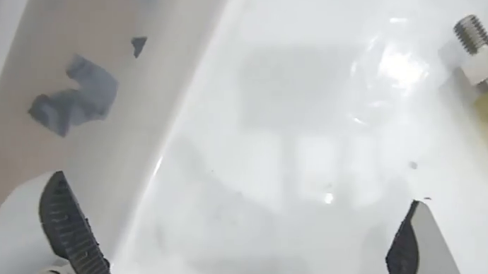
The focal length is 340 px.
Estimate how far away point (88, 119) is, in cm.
14.4
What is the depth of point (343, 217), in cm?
15.8
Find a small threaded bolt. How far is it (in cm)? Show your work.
Location: (469, 32)
Endpoints: (462, 18), (480, 47)
Apparent size = √((480 − 462)² + (47 − 18)²) = 34 px
True size ≈ 1.4 cm
Distance from the camera = focal length × true size / apparent size = 340 × 1.4 / 34 = 14.0 cm
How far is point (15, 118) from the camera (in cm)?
11.5
